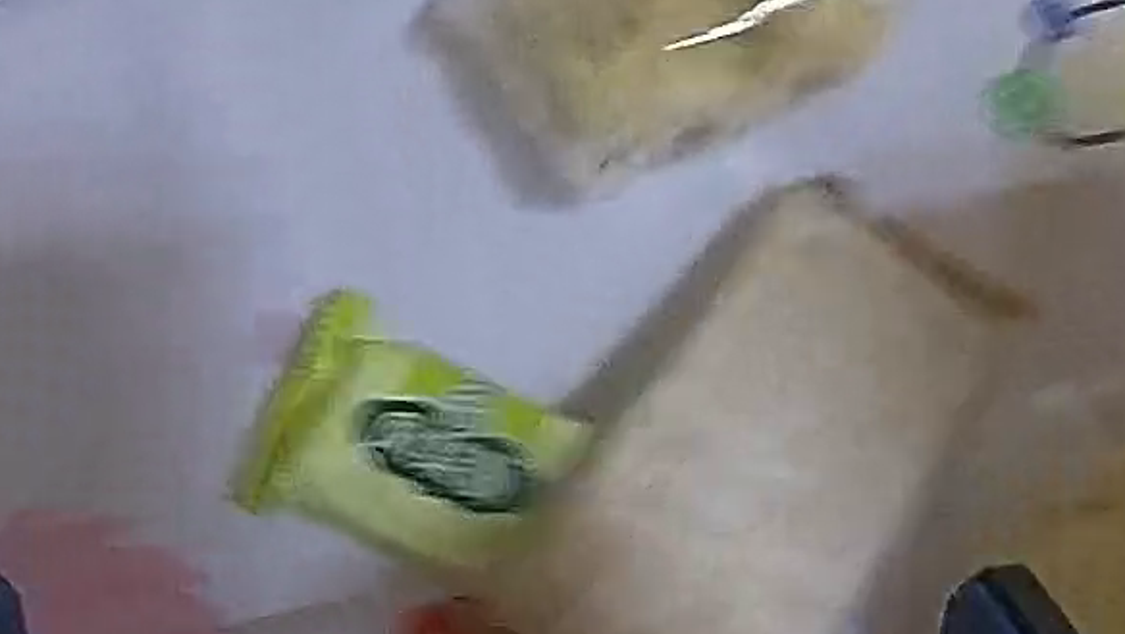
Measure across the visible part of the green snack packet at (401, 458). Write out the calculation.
Real span ≈ 3.9 cm
Edge pixels: (356, 537), (457, 364)
Apparent span = sqrt((457 - 356)^2 + (537 - 364)^2) = 200 px
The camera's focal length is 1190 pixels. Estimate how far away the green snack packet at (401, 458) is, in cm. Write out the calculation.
Depth = focal length * real span / apparent span = 1190 * 3.9 / 200 = 23.2 cm
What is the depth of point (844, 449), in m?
0.207
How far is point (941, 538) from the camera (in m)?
0.215
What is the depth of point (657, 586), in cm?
19.3
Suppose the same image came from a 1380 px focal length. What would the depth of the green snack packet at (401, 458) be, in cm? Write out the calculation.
Depth = focal length * real span / apparent span = 1380 * 3.9 / 200 = 26.9 cm
